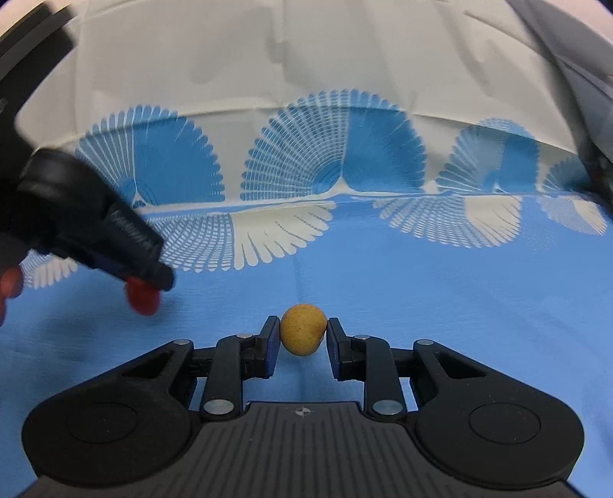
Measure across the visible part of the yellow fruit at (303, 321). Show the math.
Actual size: about 2.5 cm
Edges: (293, 354), (310, 304)
Apparent size = sqrt((310 - 293)^2 + (354 - 304)^2) = 53 px
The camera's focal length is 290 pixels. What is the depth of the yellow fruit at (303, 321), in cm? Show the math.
Depth = focal length * actual size / apparent size = 290 * 2.5 / 53 = 13.7 cm
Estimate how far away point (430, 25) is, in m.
0.297
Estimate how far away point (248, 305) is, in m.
0.237
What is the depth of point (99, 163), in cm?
32.4
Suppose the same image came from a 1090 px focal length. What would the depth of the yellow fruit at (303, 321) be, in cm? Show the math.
Depth = focal length * actual size / apparent size = 1090 * 2.5 / 53 = 51.4 cm
